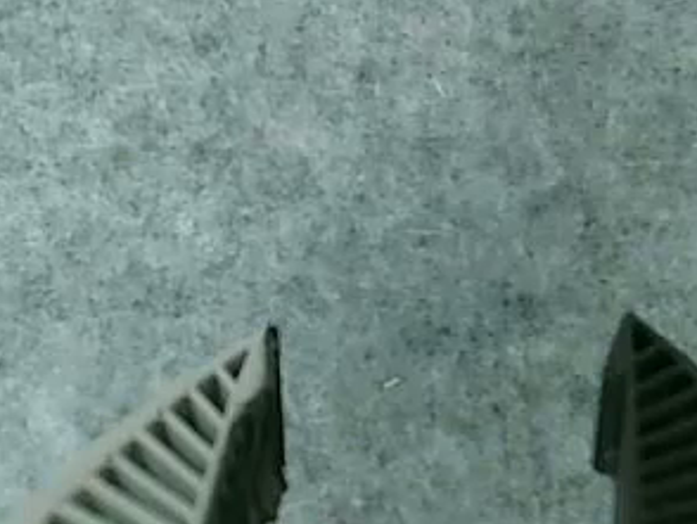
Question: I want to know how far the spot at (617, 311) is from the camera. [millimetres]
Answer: 190 millimetres.

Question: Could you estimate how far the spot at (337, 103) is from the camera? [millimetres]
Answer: 190 millimetres.

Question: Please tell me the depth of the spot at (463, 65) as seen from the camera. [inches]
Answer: 7.7 inches.

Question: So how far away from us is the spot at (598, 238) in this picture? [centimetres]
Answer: 19.2 centimetres.

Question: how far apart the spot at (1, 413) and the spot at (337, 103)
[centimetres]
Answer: 7.6 centimetres.

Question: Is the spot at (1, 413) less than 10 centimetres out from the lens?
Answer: No.

